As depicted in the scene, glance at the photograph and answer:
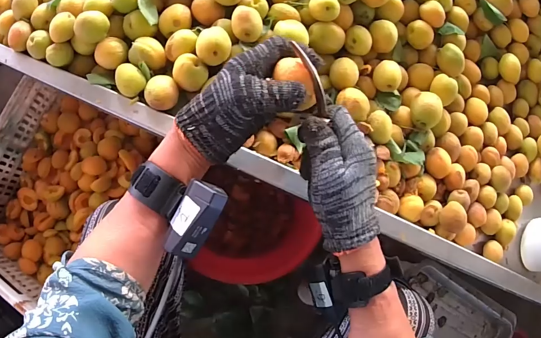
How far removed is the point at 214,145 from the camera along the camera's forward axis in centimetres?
30.8

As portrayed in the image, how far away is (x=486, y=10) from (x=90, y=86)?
63.4 cm

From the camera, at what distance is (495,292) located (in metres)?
0.573

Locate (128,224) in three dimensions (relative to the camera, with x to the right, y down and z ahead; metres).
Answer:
(-0.127, 0.051, 0.291)

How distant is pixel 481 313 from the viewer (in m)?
0.598

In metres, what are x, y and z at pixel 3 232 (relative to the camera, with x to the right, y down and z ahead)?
(-0.601, 0.160, 0.610)

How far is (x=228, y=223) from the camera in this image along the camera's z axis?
0.734 m

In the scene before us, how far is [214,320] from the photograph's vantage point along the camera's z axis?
0.774 metres

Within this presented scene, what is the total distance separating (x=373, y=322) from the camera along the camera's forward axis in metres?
0.309

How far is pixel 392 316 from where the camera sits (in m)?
0.307

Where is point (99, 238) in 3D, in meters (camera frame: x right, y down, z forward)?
(-0.157, 0.067, 0.291)

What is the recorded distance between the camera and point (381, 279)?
0.303m

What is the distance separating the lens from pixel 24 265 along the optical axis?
0.575 metres
